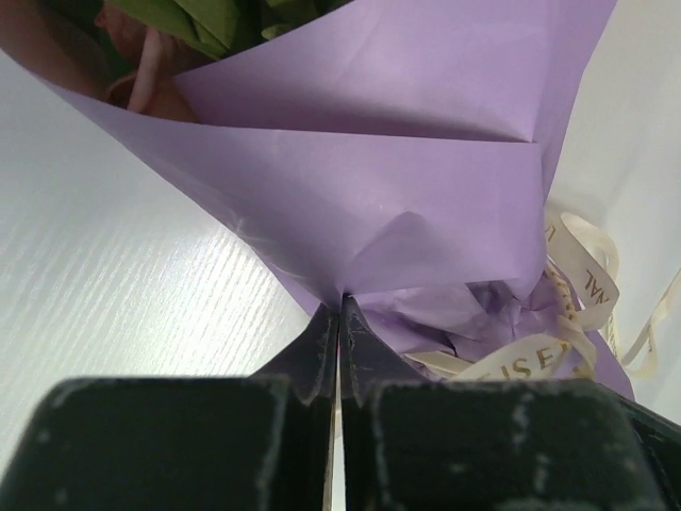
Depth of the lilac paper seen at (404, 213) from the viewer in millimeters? 143 millimetres
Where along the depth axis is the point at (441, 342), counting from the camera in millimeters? 196 millimetres
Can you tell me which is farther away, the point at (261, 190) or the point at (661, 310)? The point at (661, 310)
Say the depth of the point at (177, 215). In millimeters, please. 173 millimetres
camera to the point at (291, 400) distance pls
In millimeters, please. 39 millimetres
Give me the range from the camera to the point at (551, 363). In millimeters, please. 186 millimetres
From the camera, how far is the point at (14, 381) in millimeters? 160 millimetres
